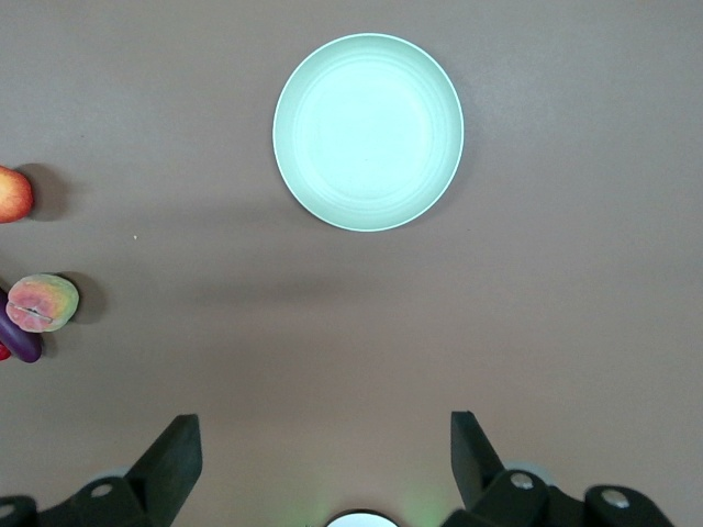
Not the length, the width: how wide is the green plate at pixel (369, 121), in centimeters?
22.7 centimeters.
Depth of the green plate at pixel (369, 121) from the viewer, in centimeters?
51.5 centimeters.
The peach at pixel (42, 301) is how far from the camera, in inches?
21.9 inches.
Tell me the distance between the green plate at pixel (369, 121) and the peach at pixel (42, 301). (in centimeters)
48.6 centimeters.
